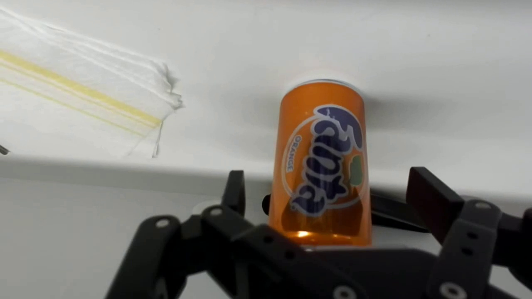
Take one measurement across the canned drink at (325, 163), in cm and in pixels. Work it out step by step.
Real size: about 5.5 cm
Edge pixels: (274, 163), (367, 163)
Size in the image = 367 - 274 = 93 px
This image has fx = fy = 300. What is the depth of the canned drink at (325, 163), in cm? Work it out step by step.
Distance = focal length * real size / size in the image = 300 * 5.5 / 93 = 17.7 cm
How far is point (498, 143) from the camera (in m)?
0.236
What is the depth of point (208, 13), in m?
0.155
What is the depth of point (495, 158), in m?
0.258
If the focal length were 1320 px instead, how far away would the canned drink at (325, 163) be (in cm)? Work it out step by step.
Distance = focal length * real size / size in the image = 1320 * 5.5 / 93 = 78.1 cm
